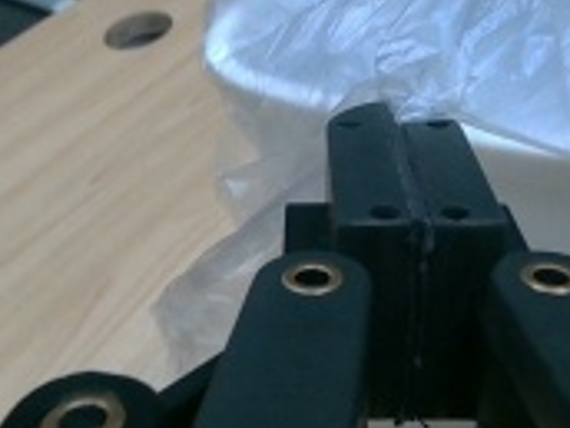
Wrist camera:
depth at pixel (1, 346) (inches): 13.0
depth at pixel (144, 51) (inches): 19.1
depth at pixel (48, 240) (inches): 14.6
